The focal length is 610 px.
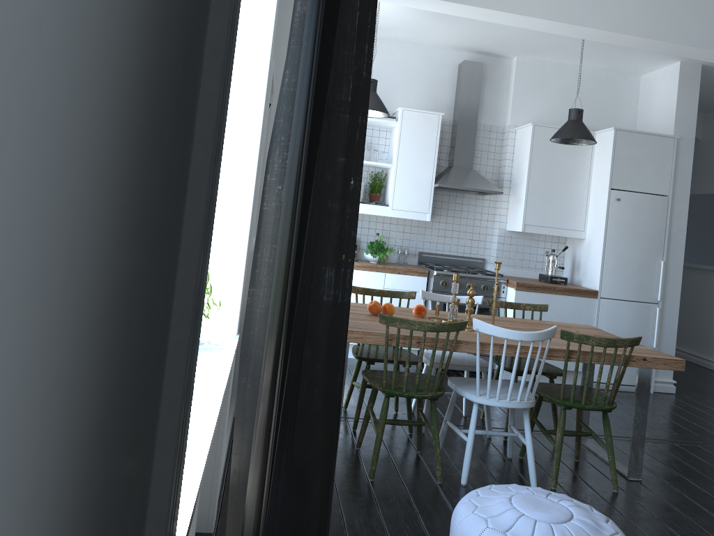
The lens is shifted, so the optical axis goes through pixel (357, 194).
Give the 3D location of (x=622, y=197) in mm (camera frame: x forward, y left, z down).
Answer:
(5590, -2416, 22)

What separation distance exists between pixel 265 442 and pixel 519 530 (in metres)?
1.55

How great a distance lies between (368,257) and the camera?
18.9ft

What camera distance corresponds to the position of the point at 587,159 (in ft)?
19.4

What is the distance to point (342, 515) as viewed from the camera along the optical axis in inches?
105

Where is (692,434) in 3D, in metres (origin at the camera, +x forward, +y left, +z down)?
(4.46, -2.44, 1.74)

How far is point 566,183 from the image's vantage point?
5.87 meters

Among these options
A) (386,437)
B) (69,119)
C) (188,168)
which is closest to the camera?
(69,119)

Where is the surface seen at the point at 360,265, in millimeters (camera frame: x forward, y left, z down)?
(5596, -29, 645)

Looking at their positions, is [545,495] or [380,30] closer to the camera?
[545,495]

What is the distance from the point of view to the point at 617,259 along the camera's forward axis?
557 cm

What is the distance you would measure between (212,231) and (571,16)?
3802 millimetres

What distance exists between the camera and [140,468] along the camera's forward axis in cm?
66

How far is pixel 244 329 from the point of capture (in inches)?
43.9

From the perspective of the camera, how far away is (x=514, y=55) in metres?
6.23

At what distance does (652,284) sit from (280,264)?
18.4 feet

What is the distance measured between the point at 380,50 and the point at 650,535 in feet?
15.3

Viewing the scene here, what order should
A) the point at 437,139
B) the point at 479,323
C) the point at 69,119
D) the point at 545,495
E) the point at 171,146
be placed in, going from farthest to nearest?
the point at 437,139 → the point at 479,323 → the point at 545,495 → the point at 171,146 → the point at 69,119

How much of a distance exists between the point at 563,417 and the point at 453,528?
1443 millimetres

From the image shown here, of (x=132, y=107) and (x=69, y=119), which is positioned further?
(x=132, y=107)

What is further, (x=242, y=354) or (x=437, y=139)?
(x=437, y=139)

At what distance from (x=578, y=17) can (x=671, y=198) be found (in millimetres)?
2457

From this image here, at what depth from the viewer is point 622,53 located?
577cm
